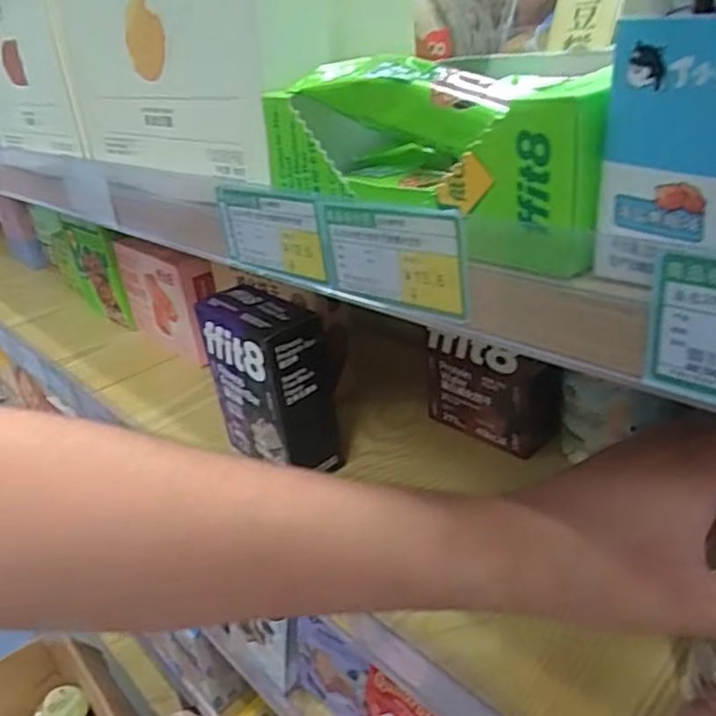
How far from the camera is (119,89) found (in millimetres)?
379

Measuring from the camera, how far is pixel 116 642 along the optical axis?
1463mm

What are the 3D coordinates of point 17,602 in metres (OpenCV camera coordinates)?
(-0.129, 0.093, 0.247)

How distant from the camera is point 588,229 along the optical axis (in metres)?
0.19

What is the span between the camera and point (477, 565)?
0.842ft

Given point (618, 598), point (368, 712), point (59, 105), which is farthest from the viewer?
point (368, 712)

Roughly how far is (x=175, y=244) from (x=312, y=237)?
0.12 metres

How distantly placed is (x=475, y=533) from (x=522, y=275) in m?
0.11

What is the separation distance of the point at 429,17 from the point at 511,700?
0.41 metres

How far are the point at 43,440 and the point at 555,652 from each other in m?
0.29

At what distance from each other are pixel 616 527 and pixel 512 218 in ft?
0.43

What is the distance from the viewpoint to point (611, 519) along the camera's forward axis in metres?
0.26

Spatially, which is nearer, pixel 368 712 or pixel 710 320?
pixel 710 320

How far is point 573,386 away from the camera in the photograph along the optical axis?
1.598 feet

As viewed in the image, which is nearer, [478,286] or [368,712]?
[478,286]

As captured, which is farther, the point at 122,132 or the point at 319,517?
the point at 122,132

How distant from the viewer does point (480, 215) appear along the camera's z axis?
216 millimetres

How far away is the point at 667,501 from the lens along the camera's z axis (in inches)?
10.03

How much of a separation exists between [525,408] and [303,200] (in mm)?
307

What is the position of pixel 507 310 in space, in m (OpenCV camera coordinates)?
(0.050, -0.016, 0.221)

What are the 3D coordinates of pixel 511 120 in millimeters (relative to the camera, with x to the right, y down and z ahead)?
(46, -70, 194)

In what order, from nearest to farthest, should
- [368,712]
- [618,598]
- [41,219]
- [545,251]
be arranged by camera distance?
[545,251]
[618,598]
[368,712]
[41,219]

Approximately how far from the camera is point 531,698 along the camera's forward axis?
34.9cm
